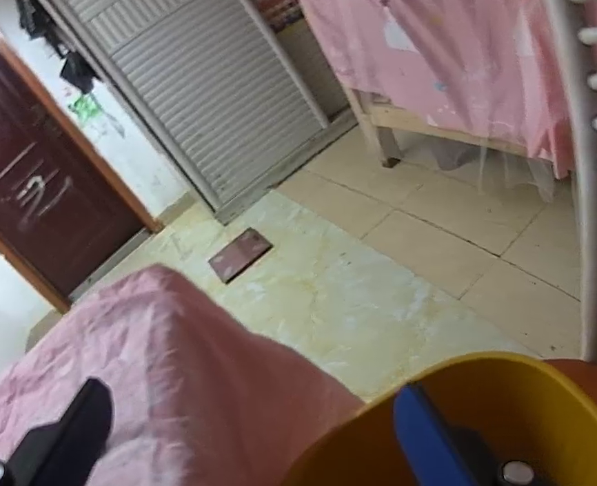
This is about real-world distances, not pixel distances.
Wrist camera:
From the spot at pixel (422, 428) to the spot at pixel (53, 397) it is 0.9 ft.
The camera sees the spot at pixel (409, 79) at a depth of 4.1 ft.
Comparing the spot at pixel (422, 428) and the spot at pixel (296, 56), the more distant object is the spot at pixel (296, 56).
